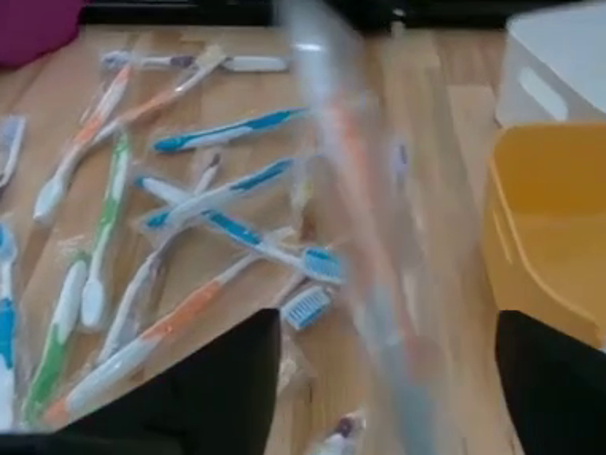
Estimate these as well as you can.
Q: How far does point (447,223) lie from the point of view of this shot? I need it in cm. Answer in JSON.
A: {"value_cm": 37.2}
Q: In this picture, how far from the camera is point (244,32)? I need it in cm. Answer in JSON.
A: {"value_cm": 55.3}
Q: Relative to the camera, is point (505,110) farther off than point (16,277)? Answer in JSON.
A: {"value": true}
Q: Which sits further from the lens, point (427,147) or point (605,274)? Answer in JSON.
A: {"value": "point (427,147)"}
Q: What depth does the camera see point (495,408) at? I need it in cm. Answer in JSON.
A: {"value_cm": 28.2}
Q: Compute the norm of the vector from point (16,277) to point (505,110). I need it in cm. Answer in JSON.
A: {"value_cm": 39.3}
